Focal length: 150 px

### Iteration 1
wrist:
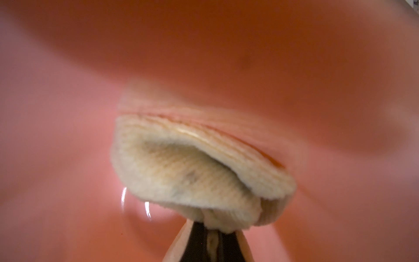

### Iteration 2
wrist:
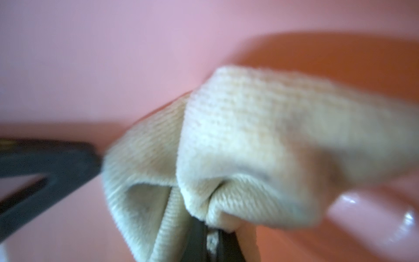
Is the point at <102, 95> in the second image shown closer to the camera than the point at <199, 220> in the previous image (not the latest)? yes
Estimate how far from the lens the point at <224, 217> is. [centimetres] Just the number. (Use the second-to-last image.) 8
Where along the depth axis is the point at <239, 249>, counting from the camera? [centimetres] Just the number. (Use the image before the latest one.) 7
